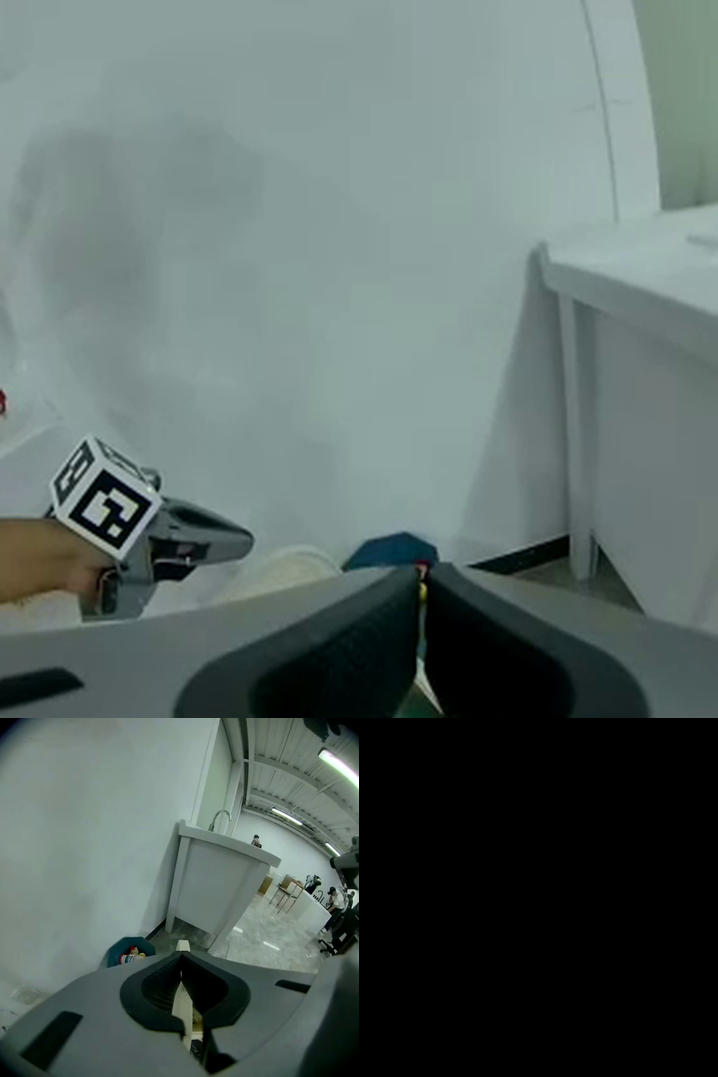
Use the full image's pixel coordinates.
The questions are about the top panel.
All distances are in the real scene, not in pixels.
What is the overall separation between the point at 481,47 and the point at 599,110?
0.212m

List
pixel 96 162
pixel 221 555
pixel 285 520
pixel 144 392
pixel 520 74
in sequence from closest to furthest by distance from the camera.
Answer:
pixel 221 555 < pixel 520 74 < pixel 96 162 < pixel 144 392 < pixel 285 520

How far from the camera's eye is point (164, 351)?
65.4cm

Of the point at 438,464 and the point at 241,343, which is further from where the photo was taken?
the point at 438,464

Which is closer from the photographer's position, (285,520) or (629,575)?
(629,575)

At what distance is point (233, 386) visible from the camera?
2.215 ft

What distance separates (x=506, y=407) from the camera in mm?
677

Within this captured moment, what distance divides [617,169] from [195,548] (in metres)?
0.785

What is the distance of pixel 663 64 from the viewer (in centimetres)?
53.9

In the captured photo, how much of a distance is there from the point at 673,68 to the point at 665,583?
101.1cm

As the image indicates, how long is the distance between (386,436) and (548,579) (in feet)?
1.974

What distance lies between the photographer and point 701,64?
0.529 meters

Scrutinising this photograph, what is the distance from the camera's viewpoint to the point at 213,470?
2.434 feet

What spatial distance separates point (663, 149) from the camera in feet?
1.945

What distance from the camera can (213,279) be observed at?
61.0 cm

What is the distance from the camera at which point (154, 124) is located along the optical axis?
526 mm

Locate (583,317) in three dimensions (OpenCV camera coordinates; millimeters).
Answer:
(341, -67, 528)

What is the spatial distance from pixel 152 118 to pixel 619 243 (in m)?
0.747

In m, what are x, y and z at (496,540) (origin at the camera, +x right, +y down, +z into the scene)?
(0.310, 0.424, 0.802)

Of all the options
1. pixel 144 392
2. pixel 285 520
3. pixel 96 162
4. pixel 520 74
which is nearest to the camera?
pixel 520 74

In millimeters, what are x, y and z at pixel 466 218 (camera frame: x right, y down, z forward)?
(159, -219, 563)

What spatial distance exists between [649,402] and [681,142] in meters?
0.629

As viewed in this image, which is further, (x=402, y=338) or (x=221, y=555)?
(x=402, y=338)
